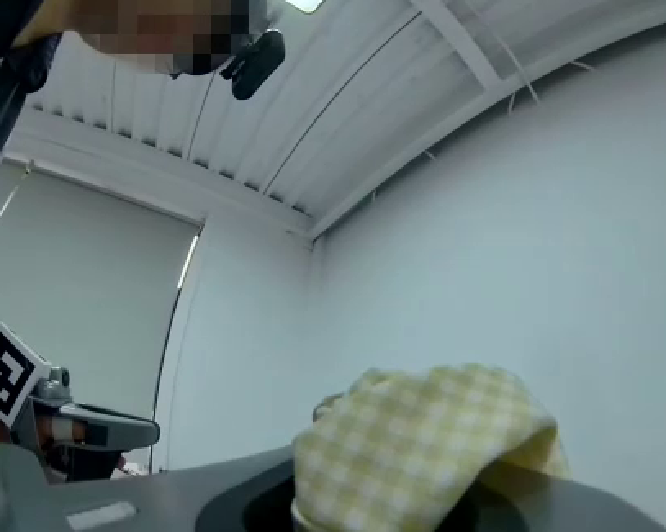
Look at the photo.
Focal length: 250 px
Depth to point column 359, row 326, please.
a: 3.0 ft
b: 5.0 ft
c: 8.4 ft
b
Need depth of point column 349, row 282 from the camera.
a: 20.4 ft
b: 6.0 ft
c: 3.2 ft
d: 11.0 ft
b
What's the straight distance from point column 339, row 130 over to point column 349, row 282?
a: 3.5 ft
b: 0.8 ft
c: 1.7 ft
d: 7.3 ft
a
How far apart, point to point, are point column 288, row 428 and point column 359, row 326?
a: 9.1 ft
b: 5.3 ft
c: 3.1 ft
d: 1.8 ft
c
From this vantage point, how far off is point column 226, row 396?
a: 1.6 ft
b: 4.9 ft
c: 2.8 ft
b
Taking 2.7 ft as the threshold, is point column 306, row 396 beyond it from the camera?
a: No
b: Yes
b
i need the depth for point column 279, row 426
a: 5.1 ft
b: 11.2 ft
a
